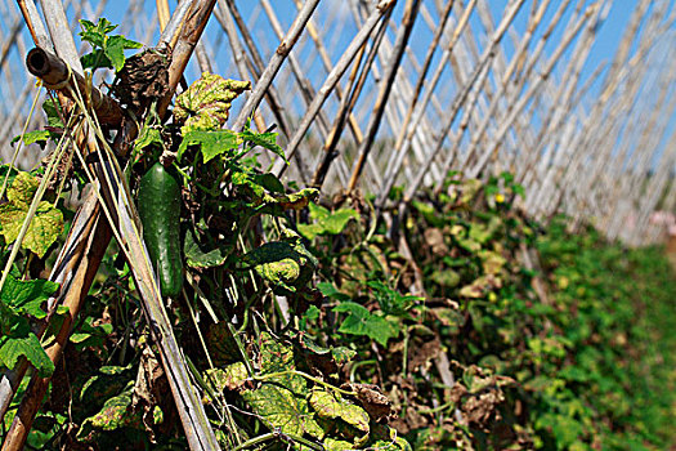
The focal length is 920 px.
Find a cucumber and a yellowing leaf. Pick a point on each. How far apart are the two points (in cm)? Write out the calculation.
Cucumber: at (162, 226), depth ≈ 117.4 cm
Yellowing leaf: at (207, 102), depth ≈ 120.5 cm
Gap across the image ≈ 17.0 cm
Depth gap = 120.5 - 117.4 = 3.1 cm
Straight-line distance = √(gap across the image² + depth gap²) = √(17.0² + 3.1²) = 17.3 cm
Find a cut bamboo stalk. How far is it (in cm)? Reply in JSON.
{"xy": [70, 77], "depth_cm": 107.9}
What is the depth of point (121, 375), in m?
1.275
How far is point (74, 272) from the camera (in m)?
1.167
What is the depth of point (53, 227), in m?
1.166
